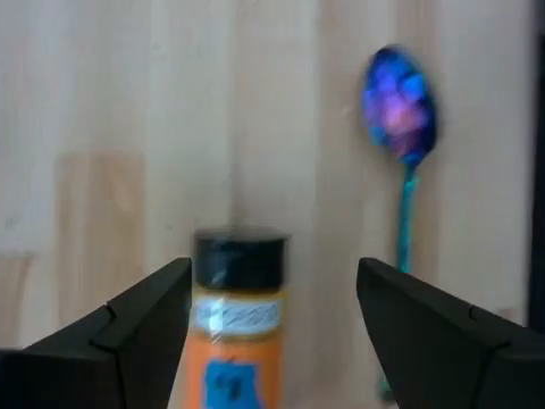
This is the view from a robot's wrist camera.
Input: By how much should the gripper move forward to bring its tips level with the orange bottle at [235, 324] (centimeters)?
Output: 3.0
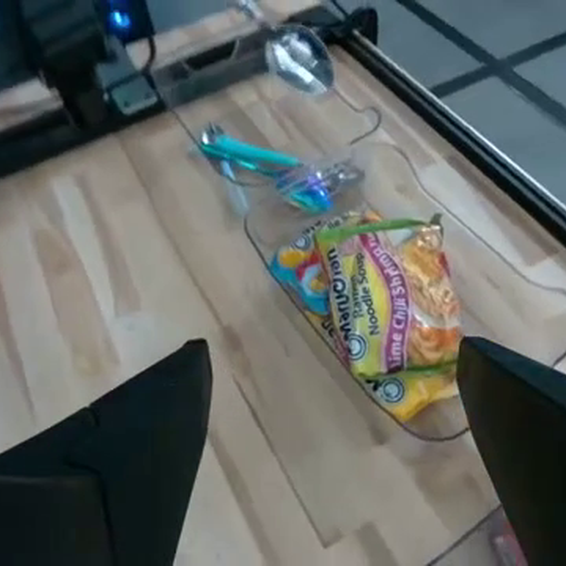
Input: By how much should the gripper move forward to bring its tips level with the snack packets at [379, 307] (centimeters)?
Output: 27.6
